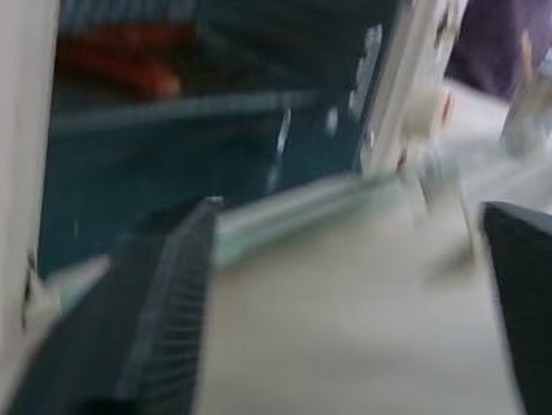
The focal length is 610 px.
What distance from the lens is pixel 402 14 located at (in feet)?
1.28

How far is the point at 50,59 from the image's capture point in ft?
0.62

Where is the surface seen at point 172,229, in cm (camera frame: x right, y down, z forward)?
(-1.4, 0.3, 8.4)

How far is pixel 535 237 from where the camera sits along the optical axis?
8.3 centimetres

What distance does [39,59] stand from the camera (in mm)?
185

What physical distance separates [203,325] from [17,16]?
13.0cm

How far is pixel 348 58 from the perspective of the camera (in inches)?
16.43

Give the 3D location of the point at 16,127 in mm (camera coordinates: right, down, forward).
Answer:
(-79, -25, 189)

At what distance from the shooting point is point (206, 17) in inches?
18.97

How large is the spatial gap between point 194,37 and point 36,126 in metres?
0.30

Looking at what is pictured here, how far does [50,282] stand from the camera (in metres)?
0.23

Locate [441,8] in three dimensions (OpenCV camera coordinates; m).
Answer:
(0.110, -0.133, 0.396)

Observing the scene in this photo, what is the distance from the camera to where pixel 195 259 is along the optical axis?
0.277 ft

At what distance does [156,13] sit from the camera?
18.05 inches
